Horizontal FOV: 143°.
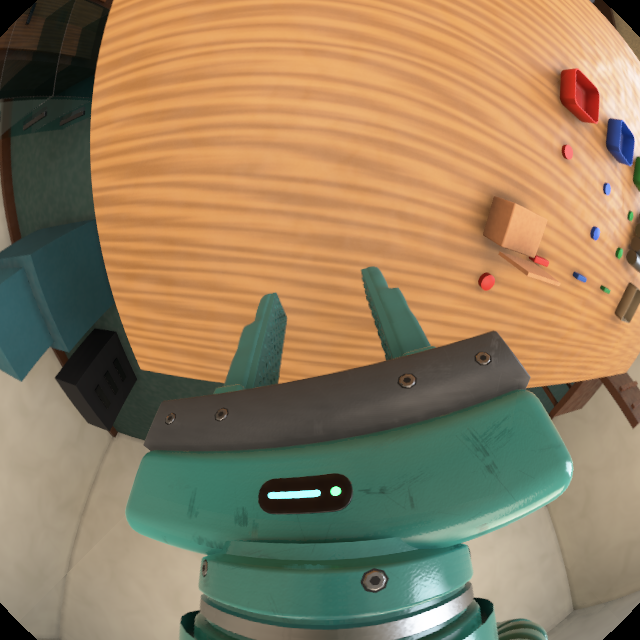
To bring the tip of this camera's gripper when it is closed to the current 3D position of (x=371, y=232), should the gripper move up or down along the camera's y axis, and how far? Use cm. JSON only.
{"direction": "up", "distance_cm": 7.4}

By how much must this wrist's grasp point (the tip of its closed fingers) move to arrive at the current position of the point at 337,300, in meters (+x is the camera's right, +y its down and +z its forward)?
(0.019, -0.007, 0.144)

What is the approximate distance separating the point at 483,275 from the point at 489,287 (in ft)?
0.059

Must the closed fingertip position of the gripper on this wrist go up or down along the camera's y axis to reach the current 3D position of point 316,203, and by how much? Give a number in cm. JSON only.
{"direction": "up", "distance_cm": 9.8}

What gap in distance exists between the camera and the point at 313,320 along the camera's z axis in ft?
1.022

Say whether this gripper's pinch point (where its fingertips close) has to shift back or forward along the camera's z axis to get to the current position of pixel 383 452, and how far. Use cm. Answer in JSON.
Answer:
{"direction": "back", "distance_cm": 10.7}

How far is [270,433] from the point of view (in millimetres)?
57

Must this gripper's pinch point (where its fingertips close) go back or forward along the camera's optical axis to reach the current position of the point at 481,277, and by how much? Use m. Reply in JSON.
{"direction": "forward", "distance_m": 0.122}

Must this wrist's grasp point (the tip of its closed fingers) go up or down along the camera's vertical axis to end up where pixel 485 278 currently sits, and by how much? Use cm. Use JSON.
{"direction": "up", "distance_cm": 3.6}

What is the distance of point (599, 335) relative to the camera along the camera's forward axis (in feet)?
1.155

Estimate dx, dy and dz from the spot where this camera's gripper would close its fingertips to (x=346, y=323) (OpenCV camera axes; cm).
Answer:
(3.1, 1.9, 16.3)

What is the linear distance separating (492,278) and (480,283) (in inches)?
0.70

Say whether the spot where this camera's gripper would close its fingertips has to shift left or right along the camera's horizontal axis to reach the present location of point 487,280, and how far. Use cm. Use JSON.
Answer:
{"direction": "right", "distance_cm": 20.6}

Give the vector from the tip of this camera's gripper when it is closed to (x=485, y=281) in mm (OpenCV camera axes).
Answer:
(203, -32, 118)

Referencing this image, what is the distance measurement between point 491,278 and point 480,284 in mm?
17

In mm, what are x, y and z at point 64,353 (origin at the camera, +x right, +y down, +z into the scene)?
(-2174, 285, 1404)

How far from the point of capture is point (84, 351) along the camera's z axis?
1.089 m

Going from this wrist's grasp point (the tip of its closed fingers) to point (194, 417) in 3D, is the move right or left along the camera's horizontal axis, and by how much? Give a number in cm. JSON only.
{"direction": "left", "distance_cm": 3.9}

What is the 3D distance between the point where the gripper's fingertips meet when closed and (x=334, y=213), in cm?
12.5

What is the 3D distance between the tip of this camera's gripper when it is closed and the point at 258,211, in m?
0.139
